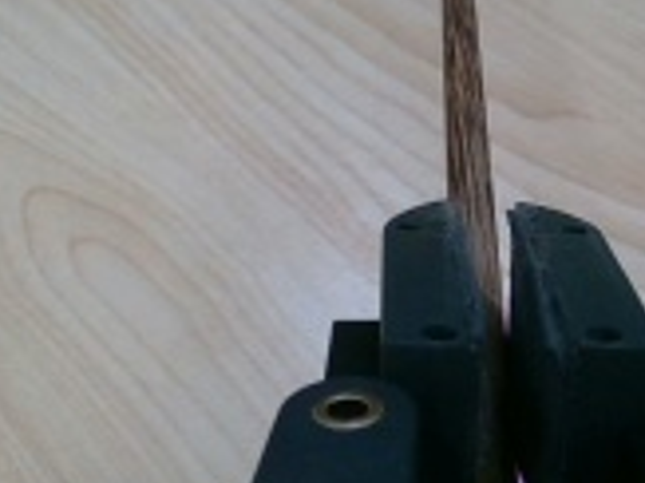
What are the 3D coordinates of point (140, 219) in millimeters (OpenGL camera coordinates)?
(-45, 5, -220)

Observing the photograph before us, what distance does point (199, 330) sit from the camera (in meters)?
0.199

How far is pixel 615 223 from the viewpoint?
21.4cm

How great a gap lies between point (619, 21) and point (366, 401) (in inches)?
9.03

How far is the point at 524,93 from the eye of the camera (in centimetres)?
24.6

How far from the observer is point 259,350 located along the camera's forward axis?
0.195 meters

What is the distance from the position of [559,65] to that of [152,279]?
135 millimetres

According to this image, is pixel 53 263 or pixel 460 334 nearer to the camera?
pixel 460 334

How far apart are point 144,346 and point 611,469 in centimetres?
13.8

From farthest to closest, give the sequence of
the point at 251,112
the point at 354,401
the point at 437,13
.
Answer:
the point at 437,13 → the point at 251,112 → the point at 354,401

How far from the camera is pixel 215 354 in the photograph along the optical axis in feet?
0.639

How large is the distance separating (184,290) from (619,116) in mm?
130

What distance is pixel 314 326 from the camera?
0.199 m

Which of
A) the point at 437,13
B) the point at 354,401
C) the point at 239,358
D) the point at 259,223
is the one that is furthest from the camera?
the point at 437,13

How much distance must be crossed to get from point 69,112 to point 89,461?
10.5 cm

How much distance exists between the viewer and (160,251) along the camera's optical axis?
214mm

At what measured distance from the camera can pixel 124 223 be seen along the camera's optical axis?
0.220m

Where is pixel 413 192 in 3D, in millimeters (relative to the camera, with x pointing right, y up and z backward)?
(24, 13, -223)

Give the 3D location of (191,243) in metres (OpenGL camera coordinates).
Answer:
(-0.031, -0.001, -0.215)

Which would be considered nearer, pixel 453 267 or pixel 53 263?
pixel 453 267

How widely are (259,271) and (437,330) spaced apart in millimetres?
132

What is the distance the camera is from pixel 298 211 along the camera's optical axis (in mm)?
220

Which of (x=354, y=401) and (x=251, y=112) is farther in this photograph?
(x=251, y=112)
